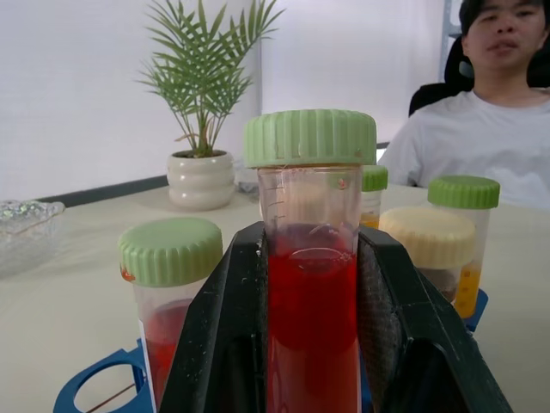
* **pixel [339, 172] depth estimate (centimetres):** 8
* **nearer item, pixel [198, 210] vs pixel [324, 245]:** pixel [324, 245]
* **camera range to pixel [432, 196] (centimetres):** 19
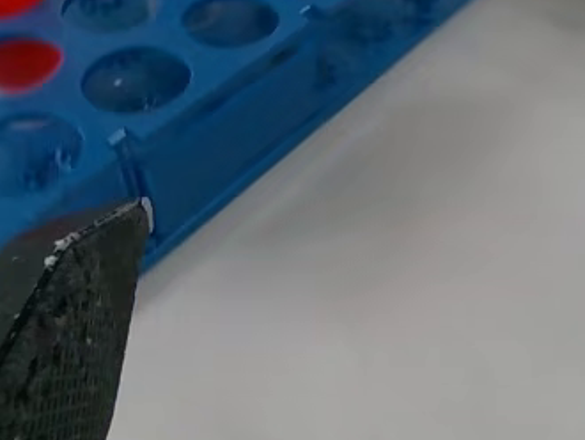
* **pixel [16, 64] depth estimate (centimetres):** 20
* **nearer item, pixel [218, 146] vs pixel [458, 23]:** pixel [218, 146]
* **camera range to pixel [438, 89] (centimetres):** 25
